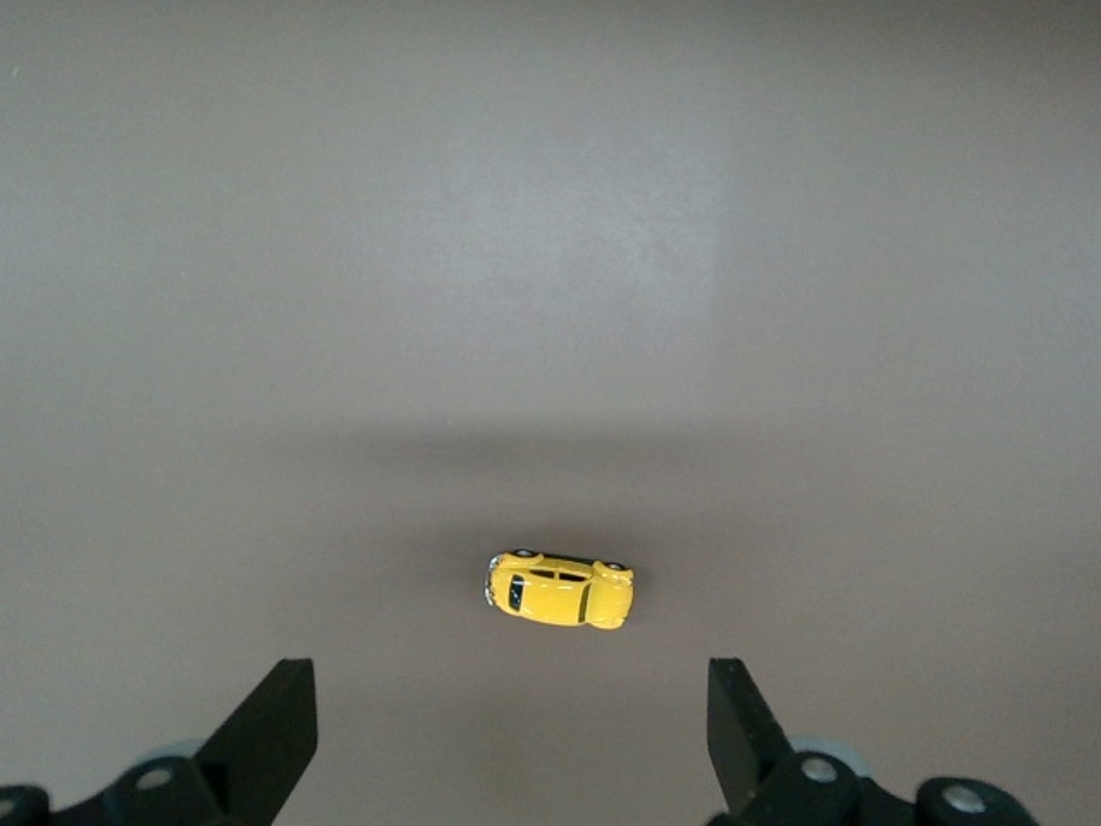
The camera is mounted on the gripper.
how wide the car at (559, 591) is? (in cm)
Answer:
4.9 centimetres
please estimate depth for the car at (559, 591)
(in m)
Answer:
0.472 metres
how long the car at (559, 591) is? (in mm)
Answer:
108 millimetres
